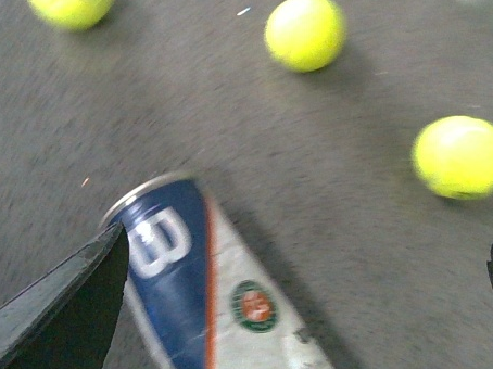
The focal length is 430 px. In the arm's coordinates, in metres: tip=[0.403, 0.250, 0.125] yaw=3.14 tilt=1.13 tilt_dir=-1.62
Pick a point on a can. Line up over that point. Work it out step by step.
Can: at (219, 327)
Spot straight below the gripper: (251, 350)
Offset right in the picture ≈ -0.017 m
Offset up in the picture ≈ 0.011 m
Picture right, in the arm's axes = (cos(yaw), sin(yaw)) = (cos(3.14), sin(3.14)) = (-1.000, 0.002)
Picture up, in the arm's axes = (-sin(yaw), cos(yaw)) = (-0.002, -1.000)
Move = offset right * picture right + offset up * picture up = -0.017 * (-1.000, 0.002) + 0.011 * (-0.002, -1.000) = (0.017, -0.011) m
Goal = tip + move = (0.403, 0.250) + (0.017, -0.011) = (0.420, 0.239) m
Distance to move = sqrt(0.017^2 + (-0.011)^2) = 0.02025 m
Lined up before moving (within 0.02 m)? 0.02025 >= 0.02, so no
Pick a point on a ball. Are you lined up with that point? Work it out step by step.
Ball: at (306, 27)
Spot straight below the gripper: (251, 350)
Offset right in the picture ≈ 0.039 m
Offset up in the picture ≈ 0.251 m
Picture right, in the arm's axes = (cos(yaw), sin(yaw)) = (cos(3.14), sin(3.14)) = (-1.000, 0.002)
Picture up, in the arm's axes = (-sin(yaw), cos(yaw)) = (-0.002, -1.000)
Move = offset right * picture right + offset up * picture up = 0.039 * (-1.000, 0.002) + 0.251 * (-0.002, -1.000) = (-0.040, -0.251) m
Goal = tip + move = (0.403, 0.250) + (-0.040, -0.251) = (0.363, -0.001) m
Distance to move = sqrt((-0.040)^2 + (-0.251)^2) = 0.254 m
Lined up (within 0.02 m)? 0.254 >= 0.02, so no
